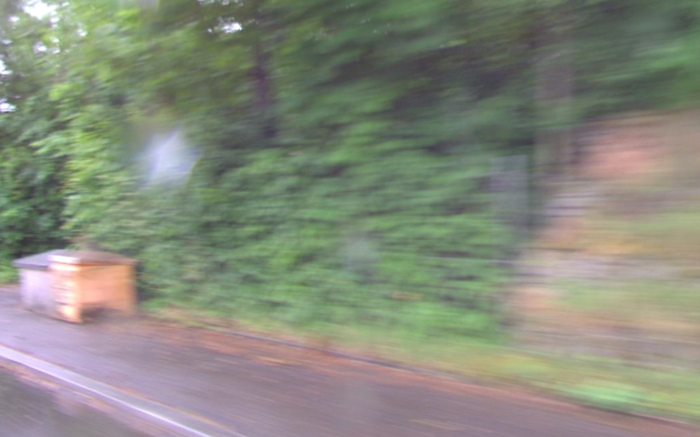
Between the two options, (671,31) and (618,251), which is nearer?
(618,251)

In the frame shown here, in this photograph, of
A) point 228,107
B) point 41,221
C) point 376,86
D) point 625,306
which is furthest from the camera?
point 41,221

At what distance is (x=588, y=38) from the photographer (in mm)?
5533

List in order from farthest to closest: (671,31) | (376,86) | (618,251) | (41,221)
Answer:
(41,221)
(376,86)
(671,31)
(618,251)

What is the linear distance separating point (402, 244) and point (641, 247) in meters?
2.77

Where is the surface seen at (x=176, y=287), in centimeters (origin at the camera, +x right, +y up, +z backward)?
(-229, -89, -977)

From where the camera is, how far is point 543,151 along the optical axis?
6.09m

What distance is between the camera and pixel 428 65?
6.73 metres

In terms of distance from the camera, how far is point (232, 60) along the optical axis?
888 cm

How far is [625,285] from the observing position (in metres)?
4.83

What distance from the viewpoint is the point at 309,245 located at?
770 cm

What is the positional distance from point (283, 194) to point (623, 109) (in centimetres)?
364

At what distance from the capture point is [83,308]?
926 centimetres

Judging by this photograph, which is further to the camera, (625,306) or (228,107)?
(228,107)

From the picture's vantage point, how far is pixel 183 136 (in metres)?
10.0

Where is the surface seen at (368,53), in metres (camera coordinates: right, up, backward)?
(0.18, 1.52, -6.66)

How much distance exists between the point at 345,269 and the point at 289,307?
1.06 meters

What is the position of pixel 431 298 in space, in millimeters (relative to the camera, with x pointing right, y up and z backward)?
(748, -706, -6369)

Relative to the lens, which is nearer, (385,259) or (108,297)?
(385,259)

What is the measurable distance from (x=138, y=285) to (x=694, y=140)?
805 cm

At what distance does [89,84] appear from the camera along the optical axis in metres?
14.9

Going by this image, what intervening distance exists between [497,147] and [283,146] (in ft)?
11.4

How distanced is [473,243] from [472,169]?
0.66m
